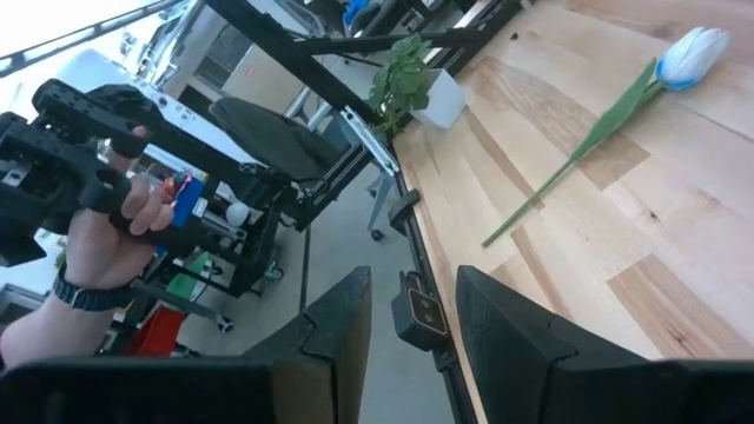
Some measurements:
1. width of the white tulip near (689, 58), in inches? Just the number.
1.3
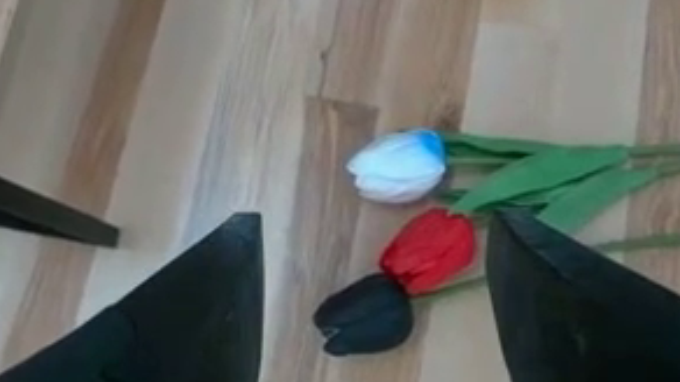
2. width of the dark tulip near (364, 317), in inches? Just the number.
1.7
